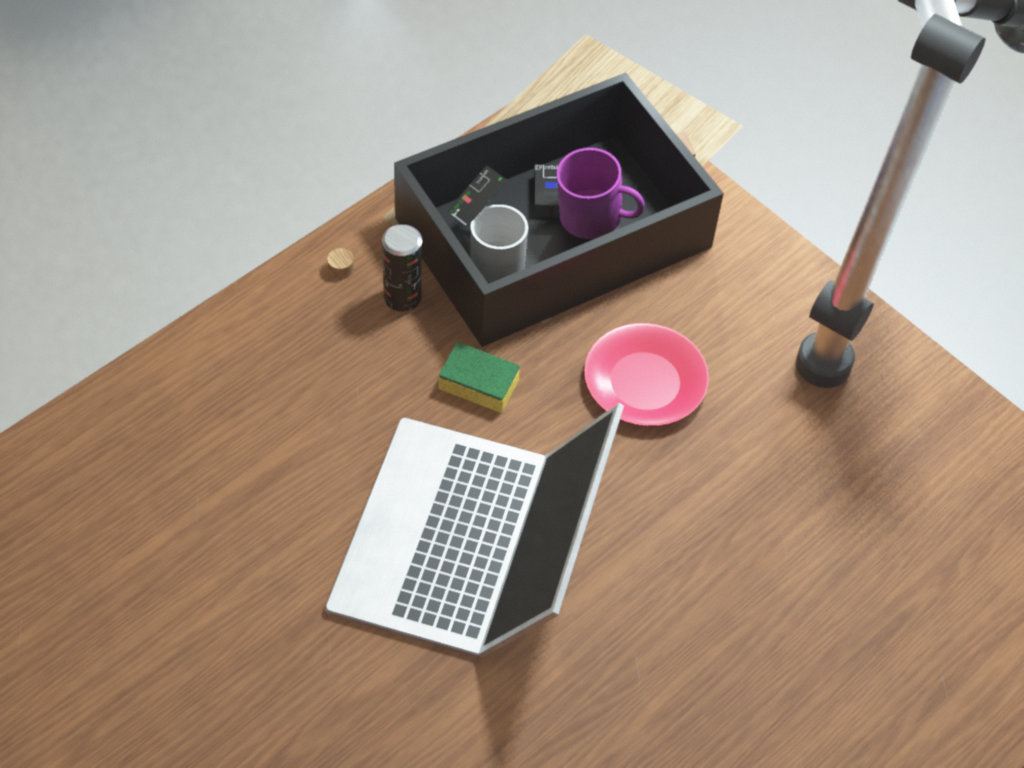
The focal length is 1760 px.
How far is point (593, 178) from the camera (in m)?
2.516
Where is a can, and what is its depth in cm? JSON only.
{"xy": [402, 268], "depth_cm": 236.5}
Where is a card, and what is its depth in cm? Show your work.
Position in the image: (477, 196)
Endpoints: (457, 219), (497, 173)
Size in the image = sqrt((497 - 457)**2 + (219 - 173)**2) = 61 px
True size ~ 8.5 cm
Distance from the camera = focal length * true size / size in the image = 1760 * 8.5 / 61 = 245.2 cm
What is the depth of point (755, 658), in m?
2.174
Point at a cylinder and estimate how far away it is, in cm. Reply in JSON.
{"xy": [340, 263], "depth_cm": 246.3}
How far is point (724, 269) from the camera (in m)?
2.518
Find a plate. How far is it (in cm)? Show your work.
Position in the image: (647, 373)
Endpoints: (585, 374), (707, 374)
Size in the image = 707 - 585 = 122 px
True size ~ 16.6 cm
Distance from the camera = focal length * true size / size in the image = 1760 * 16.6 / 122 = 239.5 cm
